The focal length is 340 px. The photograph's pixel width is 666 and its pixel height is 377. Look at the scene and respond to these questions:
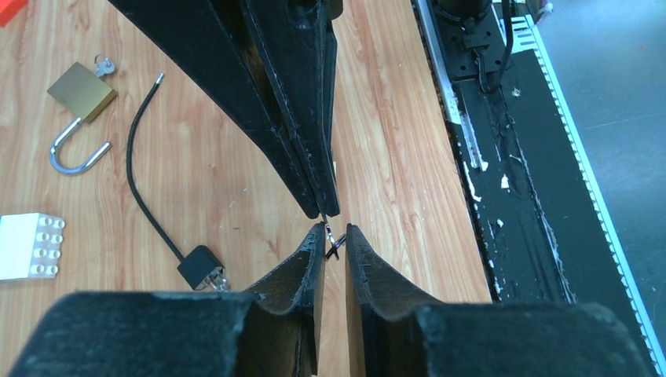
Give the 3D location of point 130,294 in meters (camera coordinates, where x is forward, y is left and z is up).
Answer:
(0.034, 0.021, -0.010)

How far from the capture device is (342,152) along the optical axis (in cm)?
37.4

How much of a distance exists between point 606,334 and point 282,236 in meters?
0.333

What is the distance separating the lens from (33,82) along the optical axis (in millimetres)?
421

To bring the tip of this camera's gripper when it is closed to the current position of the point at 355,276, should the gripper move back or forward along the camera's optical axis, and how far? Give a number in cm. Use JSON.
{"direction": "back", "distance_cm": 5.9}

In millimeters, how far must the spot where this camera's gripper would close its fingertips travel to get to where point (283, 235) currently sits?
213

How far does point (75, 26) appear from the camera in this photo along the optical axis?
0.442 m

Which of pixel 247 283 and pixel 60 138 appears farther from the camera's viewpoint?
pixel 60 138

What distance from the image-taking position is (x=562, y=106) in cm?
37.3

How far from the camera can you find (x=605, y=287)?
1.049 feet

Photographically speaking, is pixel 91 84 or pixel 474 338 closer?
pixel 474 338

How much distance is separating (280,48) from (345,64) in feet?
1.098

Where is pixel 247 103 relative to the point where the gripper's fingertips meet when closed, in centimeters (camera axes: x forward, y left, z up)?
(-4.9, 2.6, 4.4)

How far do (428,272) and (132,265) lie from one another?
305 millimetres

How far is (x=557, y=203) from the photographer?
1.127 feet

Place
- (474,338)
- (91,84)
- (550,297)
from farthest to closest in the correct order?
(91,84), (550,297), (474,338)

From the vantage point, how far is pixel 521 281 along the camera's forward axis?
1.075ft

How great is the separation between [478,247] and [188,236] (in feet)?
0.992

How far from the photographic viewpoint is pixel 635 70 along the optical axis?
1.249 feet

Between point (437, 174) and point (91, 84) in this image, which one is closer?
point (437, 174)

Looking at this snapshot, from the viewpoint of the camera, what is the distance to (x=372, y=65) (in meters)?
0.402

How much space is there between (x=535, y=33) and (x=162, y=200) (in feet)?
1.549

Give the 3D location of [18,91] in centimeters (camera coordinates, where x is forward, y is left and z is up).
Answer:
(41.9, 40.0, 12.5)

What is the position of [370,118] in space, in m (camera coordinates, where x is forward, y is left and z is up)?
(0.383, -0.035, 0.082)

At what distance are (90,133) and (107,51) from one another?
11.5cm

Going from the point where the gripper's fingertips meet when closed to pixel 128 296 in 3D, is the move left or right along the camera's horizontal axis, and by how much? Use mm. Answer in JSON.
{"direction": "left", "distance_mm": 20}

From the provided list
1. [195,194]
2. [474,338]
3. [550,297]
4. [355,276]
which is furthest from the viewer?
[195,194]
